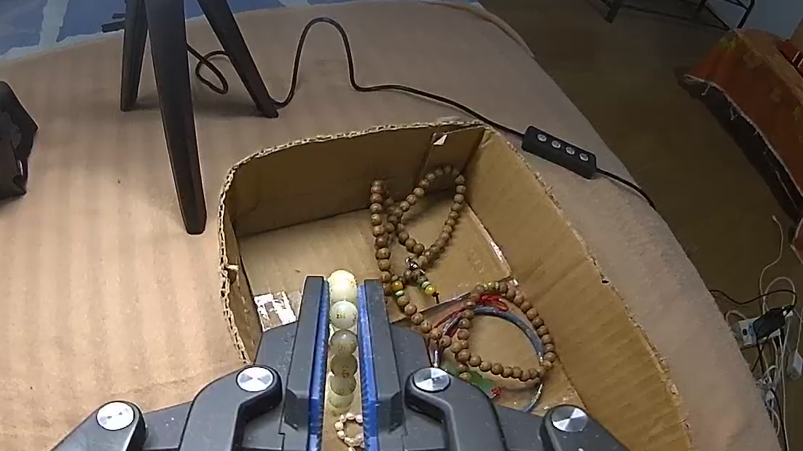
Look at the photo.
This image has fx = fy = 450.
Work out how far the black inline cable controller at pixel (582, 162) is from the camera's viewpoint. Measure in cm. about 33.8 cm
